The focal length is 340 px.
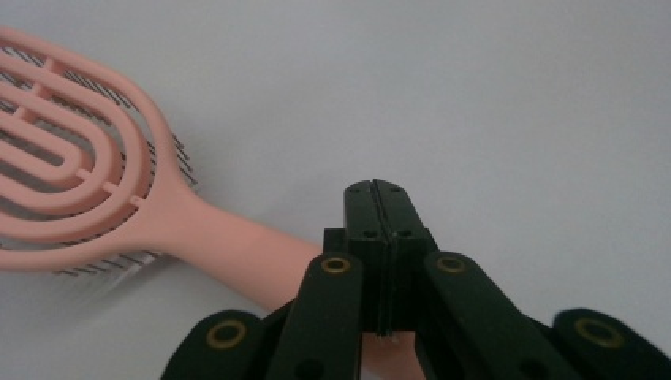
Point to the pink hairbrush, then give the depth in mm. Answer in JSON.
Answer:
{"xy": [95, 190], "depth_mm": 111}

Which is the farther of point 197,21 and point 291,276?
point 197,21

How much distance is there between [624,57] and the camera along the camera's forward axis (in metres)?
0.182

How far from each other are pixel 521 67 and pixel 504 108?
0.031m

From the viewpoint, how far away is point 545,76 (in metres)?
0.175

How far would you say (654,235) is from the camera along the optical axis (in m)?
0.137

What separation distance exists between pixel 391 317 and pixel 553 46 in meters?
0.185

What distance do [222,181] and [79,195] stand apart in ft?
0.163

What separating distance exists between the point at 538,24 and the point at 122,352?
25.1 centimetres

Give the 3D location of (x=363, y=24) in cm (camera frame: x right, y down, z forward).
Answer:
(1.5, -9.2, 19.0)

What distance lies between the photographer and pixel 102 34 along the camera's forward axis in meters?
0.184

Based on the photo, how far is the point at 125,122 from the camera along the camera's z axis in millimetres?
108

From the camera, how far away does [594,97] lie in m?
0.169

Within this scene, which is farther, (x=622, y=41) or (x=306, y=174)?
(x=622, y=41)

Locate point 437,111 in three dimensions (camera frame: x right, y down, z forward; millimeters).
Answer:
(48, -37, 164)

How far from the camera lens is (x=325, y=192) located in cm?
14.4

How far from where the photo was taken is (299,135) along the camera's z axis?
0.513 feet

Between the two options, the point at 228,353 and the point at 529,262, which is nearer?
the point at 228,353
